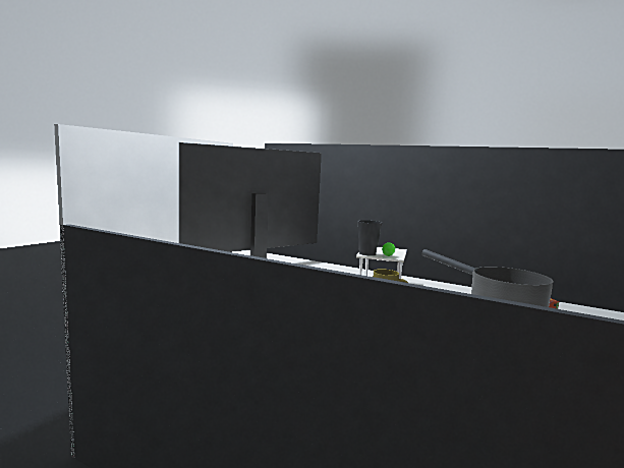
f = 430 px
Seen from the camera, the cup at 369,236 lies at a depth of 1.3 metres.
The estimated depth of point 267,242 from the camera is 1.6 metres.
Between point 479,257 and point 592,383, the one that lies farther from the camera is point 479,257.
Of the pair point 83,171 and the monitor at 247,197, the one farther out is the monitor at 247,197.
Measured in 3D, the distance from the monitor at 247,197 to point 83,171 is 0.5 metres.
